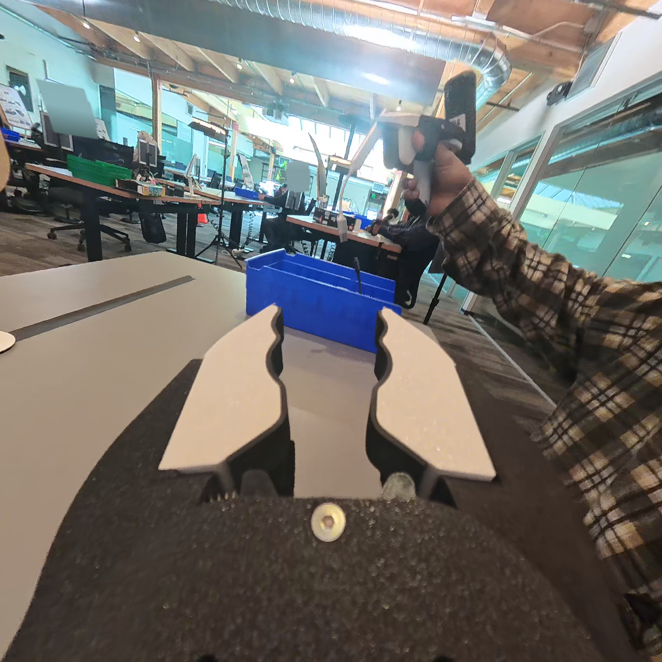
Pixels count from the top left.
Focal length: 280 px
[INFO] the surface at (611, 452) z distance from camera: 30 cm.
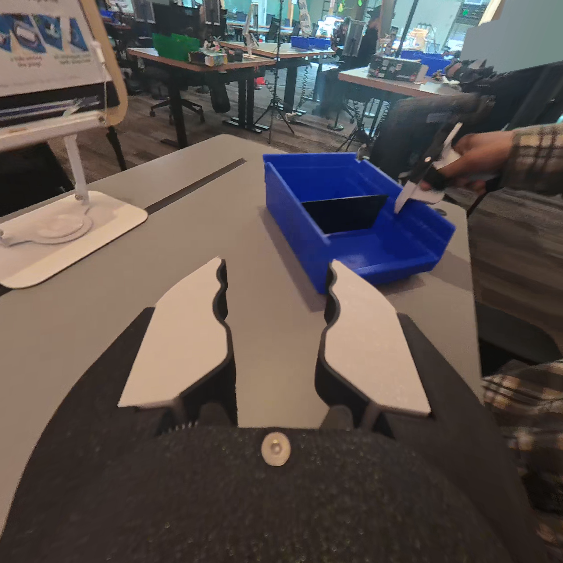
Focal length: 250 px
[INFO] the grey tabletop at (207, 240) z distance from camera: 43 cm.
